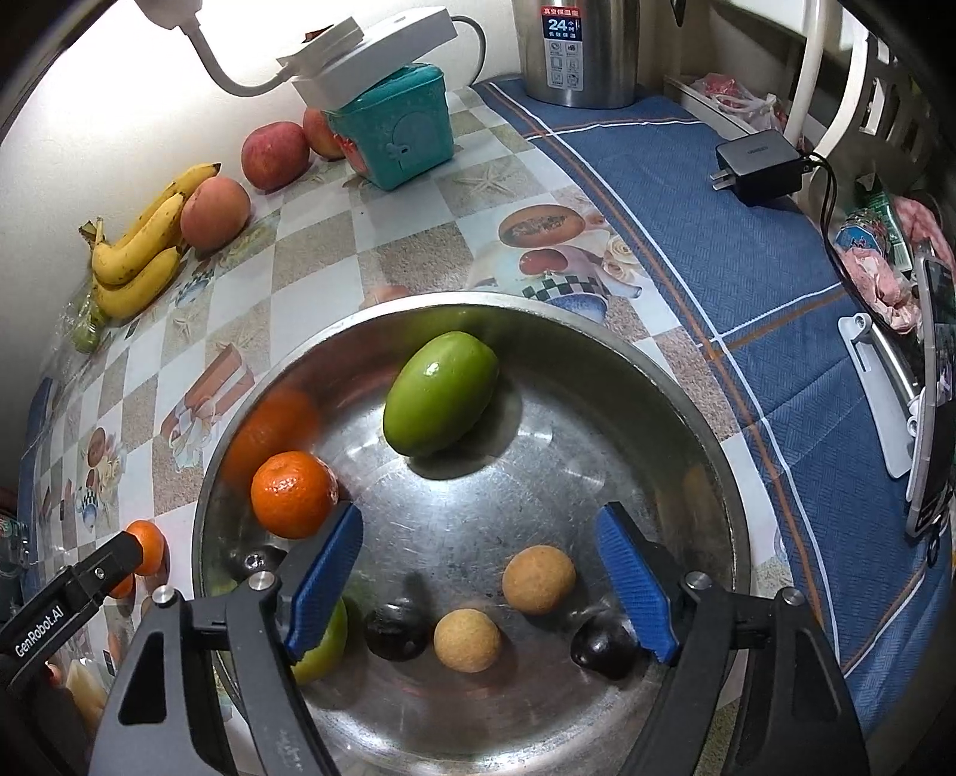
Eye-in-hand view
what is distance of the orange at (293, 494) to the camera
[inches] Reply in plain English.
The range from the camera to the orange at (293, 494) is 5.2 in.

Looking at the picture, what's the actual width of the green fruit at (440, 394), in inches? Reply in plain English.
The real width of the green fruit at (440, 394) is roughly 1.4 in.

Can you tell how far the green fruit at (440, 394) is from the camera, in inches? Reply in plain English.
The distance from the camera to the green fruit at (440, 394) is 5.4 in.

